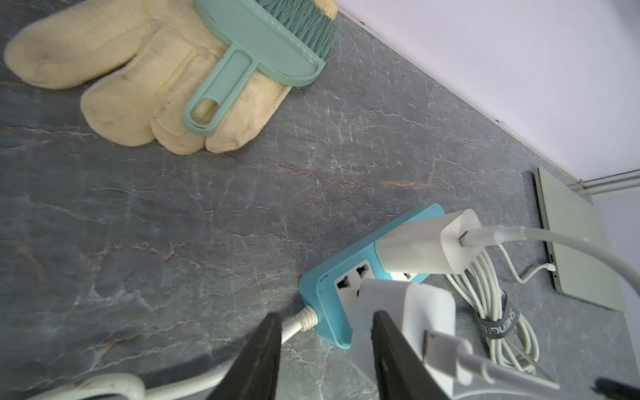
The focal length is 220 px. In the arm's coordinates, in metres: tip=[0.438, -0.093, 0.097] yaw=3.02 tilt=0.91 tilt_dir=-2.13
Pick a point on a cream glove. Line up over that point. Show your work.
Cream glove: at (70, 47)
Where the gripper would land: (268, 306)
Offset right in the image ≈ -0.134 m
Offset up in the image ≈ 0.140 m
Image right, in the arm's axes = (cos(yaw), sin(yaw)) = (cos(3.02), sin(3.02)) = (-0.993, 0.121)
Image up, in the arm's axes = (-sin(yaw), cos(yaw)) = (-0.121, -0.993)
Move = offset right · image right + offset up · image up = -0.134 · (-0.993, 0.121) + 0.140 · (-0.121, -0.993) = (0.116, -0.155) m
Goal = tip + move = (0.438, -0.093) + (0.116, -0.155) = (0.554, -0.248) m
Length of the move = √(0.116² + (-0.155)²) = 0.194 m
Lined up to begin with (within 0.02 m)? 0.194 ≥ 0.02, so no
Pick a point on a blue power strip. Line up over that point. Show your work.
Blue power strip: at (318, 292)
Where the gripper would land: (268, 306)
Offset right in the image ≈ 0.026 m
Offset up in the image ≈ 0.009 m
Image right, in the arm's axes = (cos(yaw), sin(yaw)) = (cos(3.02), sin(3.02)) = (-0.993, 0.121)
Image up, in the arm's axes = (-sin(yaw), cos(yaw)) = (-0.121, -0.993)
Move = offset right · image right + offset up · image up = 0.026 · (-0.993, 0.121) + 0.009 · (-0.121, -0.993) = (-0.027, -0.006) m
Goal = tip + move = (0.438, -0.093) + (-0.027, -0.006) = (0.411, -0.099) m
Length of the move = √((-0.027)² + (-0.006)²) = 0.028 m
Lined up to begin with (within 0.02 m)? 0.028 ≥ 0.02, so no
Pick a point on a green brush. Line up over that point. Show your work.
Green brush: at (278, 36)
Where the gripper would land: (268, 306)
Offset right in the image ≈ -0.013 m (measured in the arm's xy plane; from this camera angle, the point appears right of the landing spot)
Offset up in the image ≈ 0.212 m
Image right, in the arm's axes = (cos(yaw), sin(yaw)) = (cos(3.02), sin(3.02)) = (-0.993, 0.121)
Image up, in the arm's axes = (-sin(yaw), cos(yaw)) = (-0.121, -0.993)
Move = offset right · image right + offset up · image up = -0.013 · (-0.993, 0.121) + 0.212 · (-0.121, -0.993) = (-0.013, -0.212) m
Goal = tip + move = (0.438, -0.093) + (-0.013, -0.212) = (0.425, -0.305) m
Length of the move = √((-0.013)² + (-0.212)²) = 0.212 m
Lined up to begin with (within 0.02 m)? 0.212 ≥ 0.02, so no
